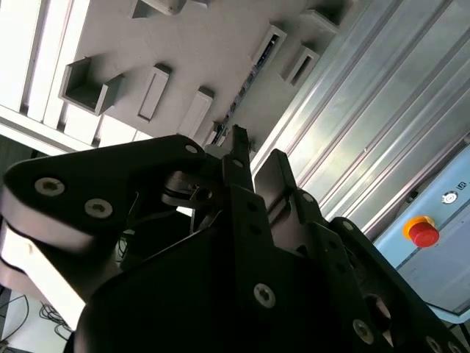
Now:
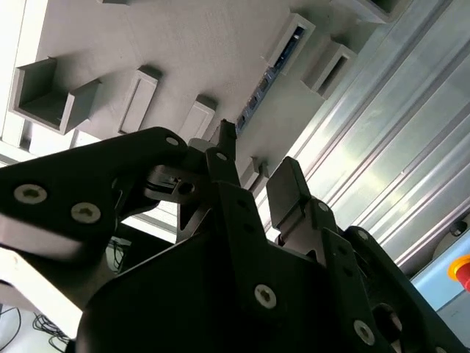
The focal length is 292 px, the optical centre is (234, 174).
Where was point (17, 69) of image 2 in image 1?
[67, 66]
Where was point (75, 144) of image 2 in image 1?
[100, 128]
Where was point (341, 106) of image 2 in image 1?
[313, 95]
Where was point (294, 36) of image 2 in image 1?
[271, 41]
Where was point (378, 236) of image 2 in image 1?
[348, 206]
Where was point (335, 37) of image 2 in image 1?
[305, 42]
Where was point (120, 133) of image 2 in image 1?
[138, 116]
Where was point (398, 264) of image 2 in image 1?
[366, 232]
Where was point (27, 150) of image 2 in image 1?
[62, 131]
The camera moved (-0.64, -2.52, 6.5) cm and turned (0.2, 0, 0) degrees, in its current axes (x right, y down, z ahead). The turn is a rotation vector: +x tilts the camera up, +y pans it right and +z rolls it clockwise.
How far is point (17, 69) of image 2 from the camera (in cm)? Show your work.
Match in image 1: (67, 66)
Lens distortion: small
Without the rotation = (67, 66) rotated by (-0.2, 0, 0) degrees = (67, 67)
Disparity in x = 67 - 17 = 50 px
Pixels from centre = 67 - 234 = -167 px
Depth = (focal length * move right - pixels from centre * move ahead) / disparity = (292 * (-0.64) - (-167) * 6.5) / 50 = (-186.88 - (-1085.5)) / 50 = 898.62 / 50 = 18.0 cm
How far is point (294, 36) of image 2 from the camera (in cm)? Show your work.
Match in image 1: (271, 41)
Lens distortion: small
Without the rotation = (271, 41) rotated by (-0.2, 0, 0) degrees = (271, 42)
Disparity in x = 271 - 294 = -23 px
Pixels from centre = 271 - 234 = 37 px
Depth = (focal length * move right - pixels from centre * move ahead) / disparity = (292 * (-0.64) - 37 * 6.5) / (-23) = (-186.88 - 240.5) / (-23) = -427.38 / (-23) = 18.6 cm
